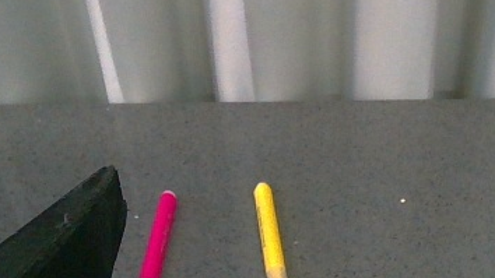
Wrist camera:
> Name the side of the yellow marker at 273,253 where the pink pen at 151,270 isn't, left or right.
Right.
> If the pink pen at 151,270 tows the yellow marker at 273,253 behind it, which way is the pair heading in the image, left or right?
Left.
